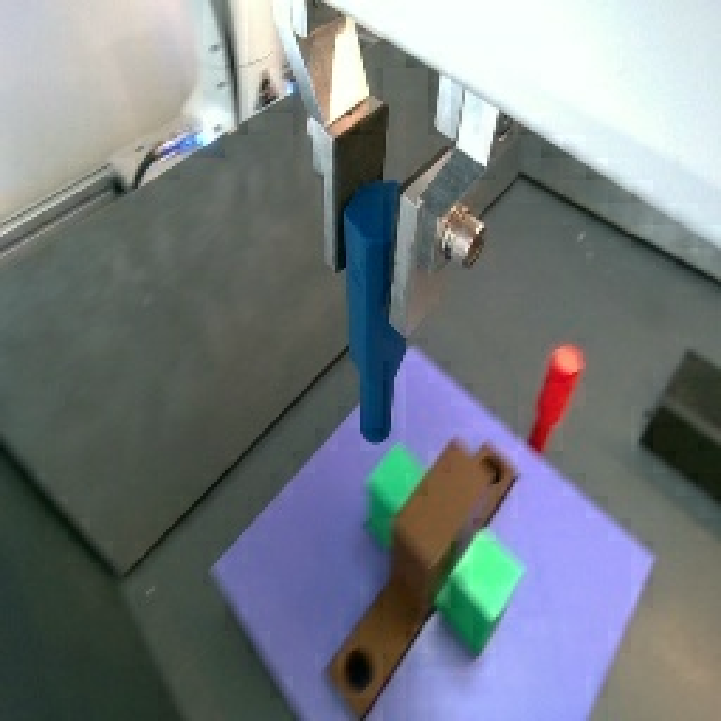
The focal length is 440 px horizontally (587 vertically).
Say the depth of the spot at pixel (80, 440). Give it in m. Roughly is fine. Approximately 0.36 m
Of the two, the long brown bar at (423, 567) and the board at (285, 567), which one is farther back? The board
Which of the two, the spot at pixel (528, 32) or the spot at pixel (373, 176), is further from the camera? The spot at pixel (373, 176)
